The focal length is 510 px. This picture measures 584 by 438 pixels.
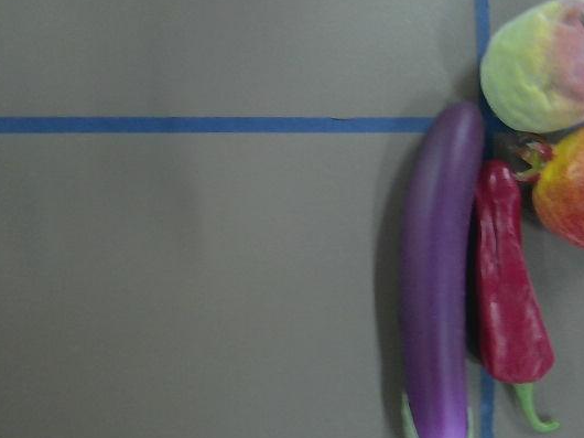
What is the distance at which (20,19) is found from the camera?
1.027 ft

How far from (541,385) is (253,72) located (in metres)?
0.28

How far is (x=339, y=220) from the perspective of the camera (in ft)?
1.08

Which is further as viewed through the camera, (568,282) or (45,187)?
(568,282)

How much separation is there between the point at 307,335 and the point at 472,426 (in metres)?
0.13

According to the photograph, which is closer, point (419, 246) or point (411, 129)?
point (419, 246)

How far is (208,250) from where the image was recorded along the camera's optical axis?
320 millimetres

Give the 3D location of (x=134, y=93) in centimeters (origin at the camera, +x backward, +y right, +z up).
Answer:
(-31.9, -9.7, 7.8)

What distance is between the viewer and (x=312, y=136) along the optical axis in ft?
1.08

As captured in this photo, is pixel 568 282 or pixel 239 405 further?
pixel 568 282

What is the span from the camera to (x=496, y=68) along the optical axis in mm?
302

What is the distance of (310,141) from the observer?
0.33 meters

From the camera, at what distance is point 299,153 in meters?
0.33

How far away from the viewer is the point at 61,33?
315 mm

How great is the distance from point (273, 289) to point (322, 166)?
0.09 metres

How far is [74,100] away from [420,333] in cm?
25.3

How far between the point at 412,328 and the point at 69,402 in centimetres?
21.3

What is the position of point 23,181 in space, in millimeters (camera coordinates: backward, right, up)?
(-310, -163, 23)

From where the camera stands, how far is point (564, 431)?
339mm

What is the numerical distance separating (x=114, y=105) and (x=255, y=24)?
10.2 centimetres

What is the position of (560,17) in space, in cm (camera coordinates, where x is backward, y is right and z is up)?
(-28.2, 14.6, 11.0)
